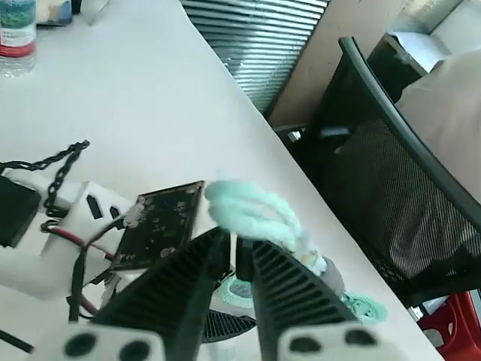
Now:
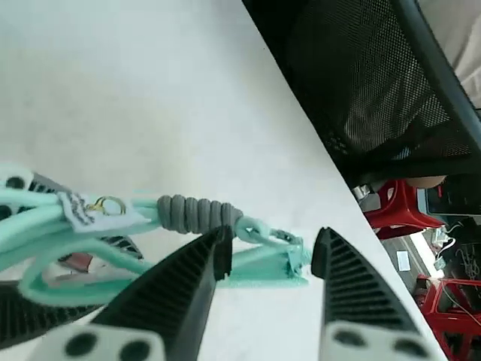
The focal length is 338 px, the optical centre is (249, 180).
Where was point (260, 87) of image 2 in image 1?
[306, 208]
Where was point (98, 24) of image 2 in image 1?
[191, 169]
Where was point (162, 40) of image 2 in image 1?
[233, 177]
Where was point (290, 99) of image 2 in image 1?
[331, 216]
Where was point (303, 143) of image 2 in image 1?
[347, 252]
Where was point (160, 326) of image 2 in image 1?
on the gripper
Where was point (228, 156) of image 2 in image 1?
hidden
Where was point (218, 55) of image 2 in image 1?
[272, 185]
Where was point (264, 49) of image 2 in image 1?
[306, 180]
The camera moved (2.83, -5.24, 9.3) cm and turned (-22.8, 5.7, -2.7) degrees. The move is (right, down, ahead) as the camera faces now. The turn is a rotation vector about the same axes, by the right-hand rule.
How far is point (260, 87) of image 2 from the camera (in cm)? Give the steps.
Match in image 1: (306, 208)
Lens distortion: small
Without the rotation = (306, 208) rotated by (22.8, -5.7, 2.7) degrees = (275, 72)
Parallax in x = 275 - 260 = 15 px
Pixels from centre = 275 - 249 = 26 px
Depth = (focal length * move right - pixels from centre * move ahead) / parallax = (338 * 2.83 - 26 * 9.3) / 15 = (956.54 - 241.8) / 15 = 714.74 / 15 = 47.6 cm
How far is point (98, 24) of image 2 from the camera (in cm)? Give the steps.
Match in image 1: (191, 169)
Lens distortion: small
Without the rotation = (191, 169) rotated by (22.8, -5.7, 2.7) degrees = (151, 19)
Parallax in x = 151 - 98 = 53 px
Pixels from centre = 151 - 249 = -98 px
Depth = (focal length * move right - pixels from centre * move ahead) / parallax = (338 * 2.83 - (-98) * 9.3) / 53 = (956.54 - (-911.4)) / 53 = 1867.94 / 53 = 35.2 cm
